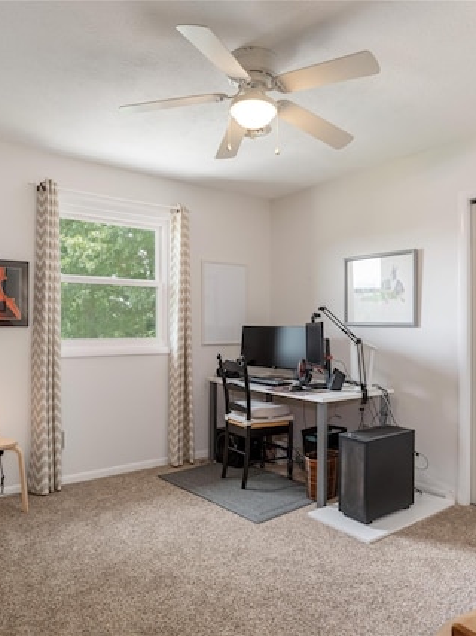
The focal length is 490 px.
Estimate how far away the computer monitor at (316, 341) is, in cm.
380.4
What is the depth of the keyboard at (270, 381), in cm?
406.1
